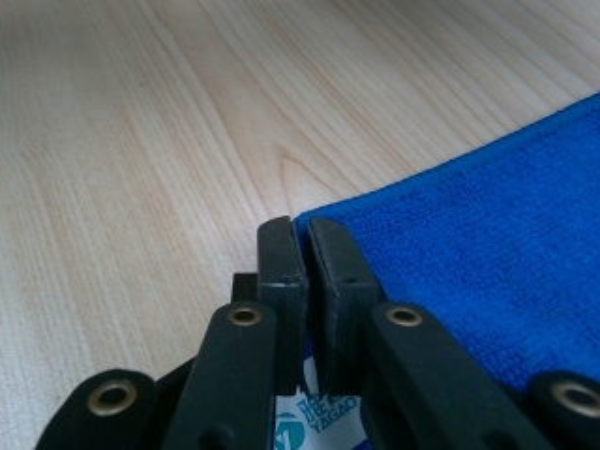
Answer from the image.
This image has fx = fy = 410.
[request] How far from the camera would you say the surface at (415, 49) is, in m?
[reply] 0.161 m
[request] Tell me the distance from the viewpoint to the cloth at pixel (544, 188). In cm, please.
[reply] 11.8 cm
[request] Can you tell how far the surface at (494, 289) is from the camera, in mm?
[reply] 96 mm
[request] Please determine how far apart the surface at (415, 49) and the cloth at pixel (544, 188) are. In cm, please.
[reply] 7.6 cm
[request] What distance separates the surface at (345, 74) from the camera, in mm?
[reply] 154 mm
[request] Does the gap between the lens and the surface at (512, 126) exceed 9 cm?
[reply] yes
